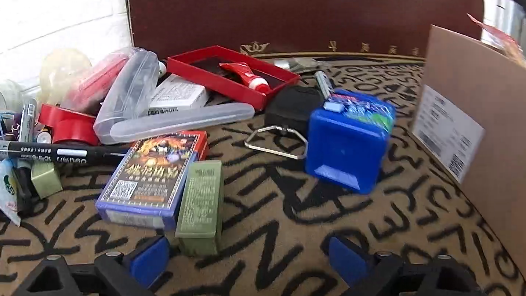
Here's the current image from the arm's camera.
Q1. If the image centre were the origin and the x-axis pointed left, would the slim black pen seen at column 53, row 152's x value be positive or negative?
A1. Positive.

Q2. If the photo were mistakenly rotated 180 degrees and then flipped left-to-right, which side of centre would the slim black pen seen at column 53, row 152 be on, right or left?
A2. Left.

